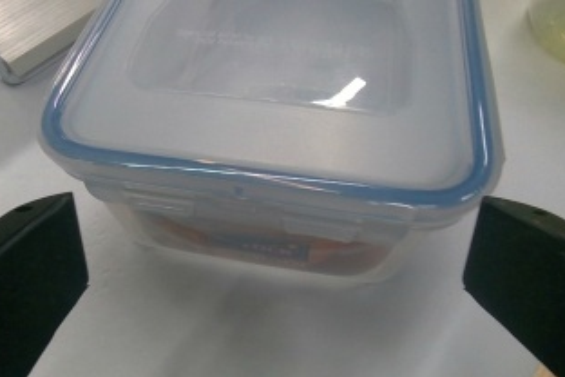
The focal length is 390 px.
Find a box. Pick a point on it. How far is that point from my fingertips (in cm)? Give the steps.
Where the fingertips would meet: at (283, 224), depth ≈ 11.2 cm
Box: at (272, 116), depth ≈ 11.3 cm
Forward = object depth - fingertip depth = 11.3 - 11.2 = 0.1 cm
Right of the fingertips ≈ -0.3 cm
Down from the fingertips ≈ -3.1 cm
Distance = sqrt(forward^2 + right^2 + down^2) = sqrt(0.1^2 + (-0.3)^2 + (-3.1)^2) = 3.1 cm
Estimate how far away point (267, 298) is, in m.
0.150
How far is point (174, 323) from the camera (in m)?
0.147
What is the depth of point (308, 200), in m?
0.101
